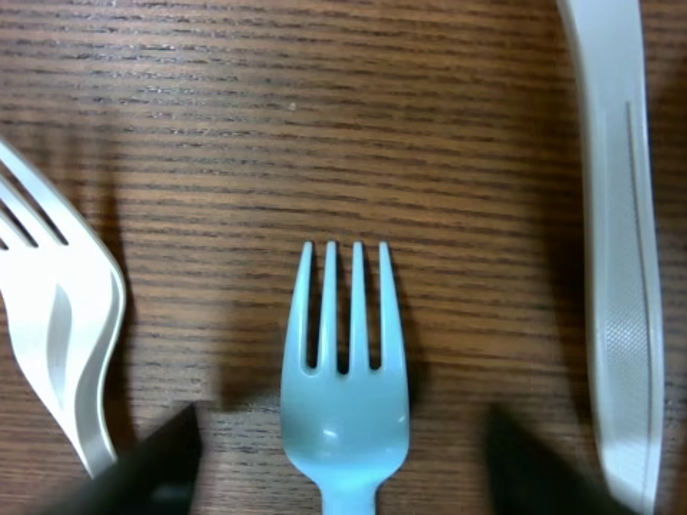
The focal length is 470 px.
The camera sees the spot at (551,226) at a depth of 87 millimeters.
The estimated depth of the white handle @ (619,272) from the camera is 81 millimeters.
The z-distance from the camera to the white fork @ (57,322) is 93 millimeters.
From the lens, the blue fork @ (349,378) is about 91 millimeters away.
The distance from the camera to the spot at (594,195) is 76 millimeters.
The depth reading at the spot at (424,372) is 98 millimeters.
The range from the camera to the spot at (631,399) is 91 millimeters.
